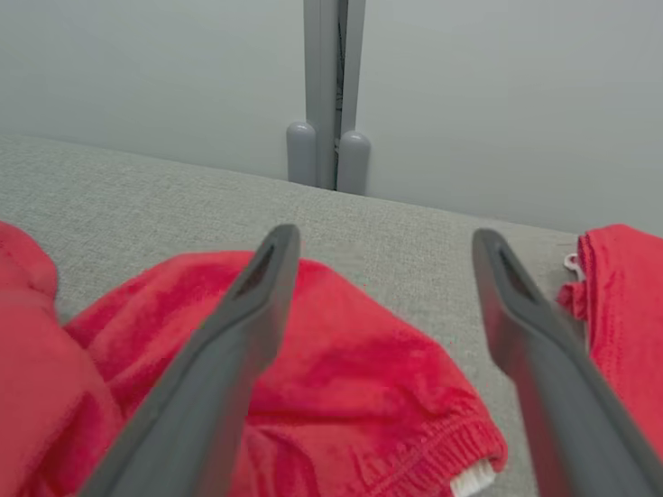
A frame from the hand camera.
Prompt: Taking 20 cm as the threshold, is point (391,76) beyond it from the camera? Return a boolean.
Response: true

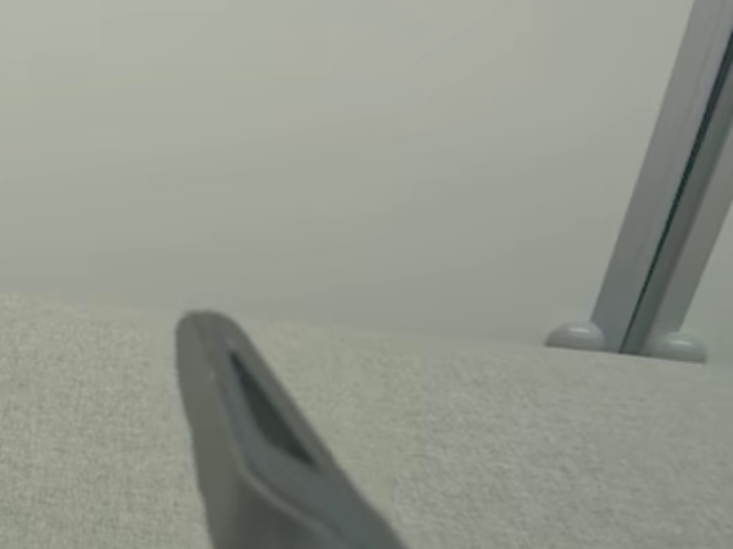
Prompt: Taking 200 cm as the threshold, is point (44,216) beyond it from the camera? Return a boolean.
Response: false

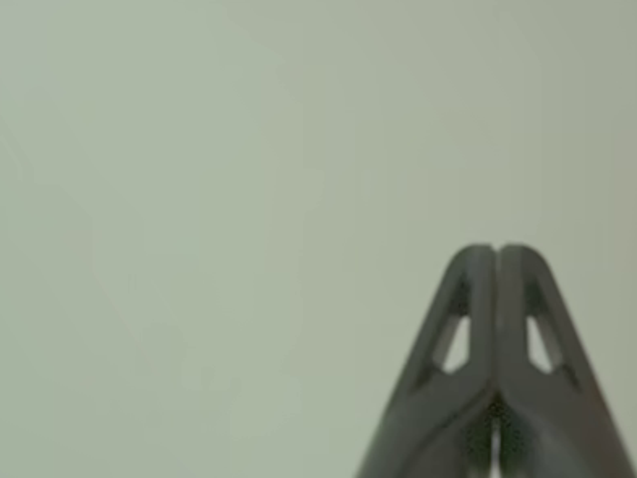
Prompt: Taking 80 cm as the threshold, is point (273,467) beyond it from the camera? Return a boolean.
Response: true

